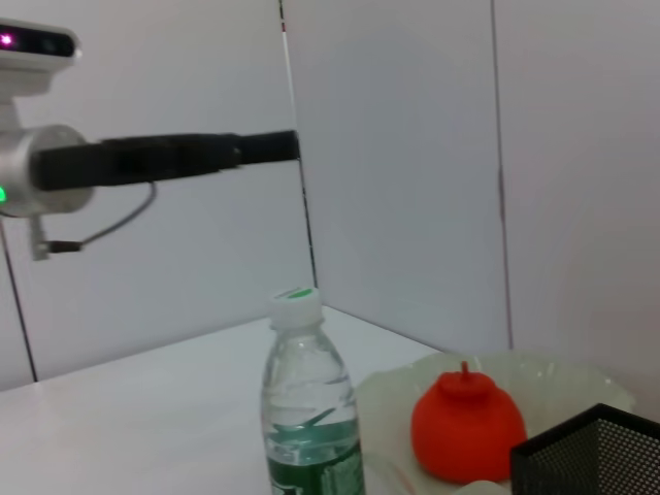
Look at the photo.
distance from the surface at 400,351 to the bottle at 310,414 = 38 centimeters.
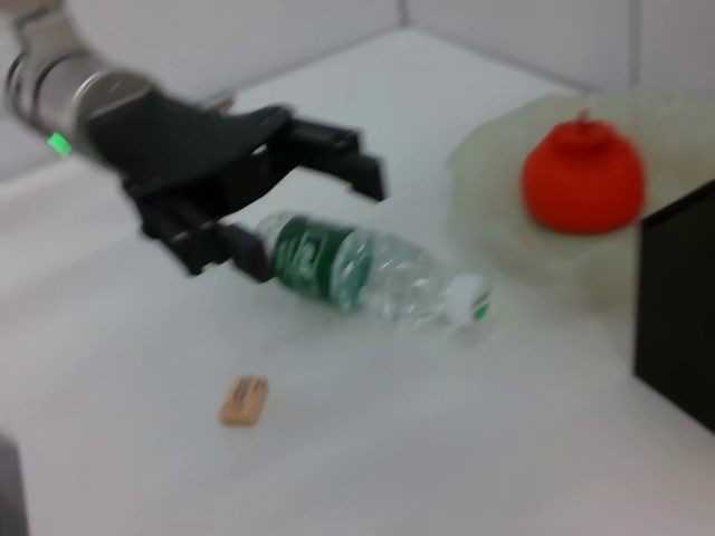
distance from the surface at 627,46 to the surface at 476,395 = 37 centimeters.
